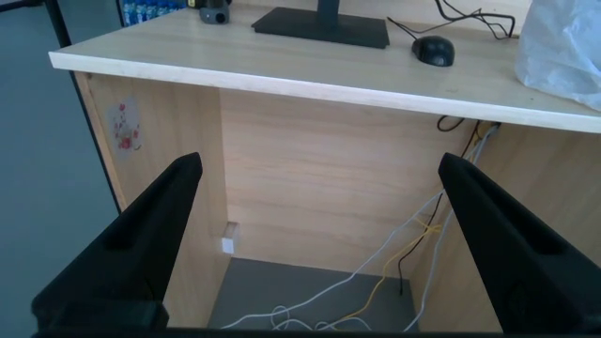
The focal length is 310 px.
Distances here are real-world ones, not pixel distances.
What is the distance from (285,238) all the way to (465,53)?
863 millimetres

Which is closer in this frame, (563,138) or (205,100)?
(563,138)

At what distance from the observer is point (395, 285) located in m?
1.197

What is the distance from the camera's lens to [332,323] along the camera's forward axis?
110.1cm

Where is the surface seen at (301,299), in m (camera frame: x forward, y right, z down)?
(1.150, 0.010, 0.455)

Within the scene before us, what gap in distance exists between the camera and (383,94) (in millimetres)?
337

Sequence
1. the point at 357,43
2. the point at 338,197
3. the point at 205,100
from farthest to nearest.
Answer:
the point at 338,197 → the point at 205,100 → the point at 357,43

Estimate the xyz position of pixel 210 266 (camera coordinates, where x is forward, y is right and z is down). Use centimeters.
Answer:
(101.2, -29.1, 29.2)

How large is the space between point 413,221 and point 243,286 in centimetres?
67.2

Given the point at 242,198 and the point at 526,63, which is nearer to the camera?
the point at 526,63

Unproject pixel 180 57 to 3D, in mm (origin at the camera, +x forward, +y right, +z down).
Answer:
(365, -142, -144)

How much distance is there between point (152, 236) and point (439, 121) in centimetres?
88.2

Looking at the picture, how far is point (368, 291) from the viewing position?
1177mm

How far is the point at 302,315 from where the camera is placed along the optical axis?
3.635 feet

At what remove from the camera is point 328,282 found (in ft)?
3.926

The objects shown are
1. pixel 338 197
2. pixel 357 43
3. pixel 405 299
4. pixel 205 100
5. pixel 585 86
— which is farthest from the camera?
pixel 405 299

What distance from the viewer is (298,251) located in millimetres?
1201

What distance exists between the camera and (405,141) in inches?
34.57

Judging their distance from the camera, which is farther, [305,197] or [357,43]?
[305,197]

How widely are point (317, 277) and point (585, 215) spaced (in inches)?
34.05

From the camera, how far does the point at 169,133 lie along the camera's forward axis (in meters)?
0.603

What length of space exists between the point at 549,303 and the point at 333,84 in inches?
11.77

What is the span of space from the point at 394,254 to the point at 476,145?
1.698ft
